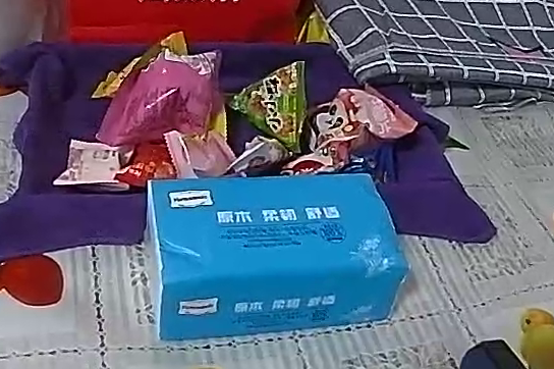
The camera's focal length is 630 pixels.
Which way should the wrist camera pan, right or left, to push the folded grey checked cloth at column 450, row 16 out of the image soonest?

left

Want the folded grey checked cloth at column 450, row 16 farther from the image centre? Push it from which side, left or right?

left

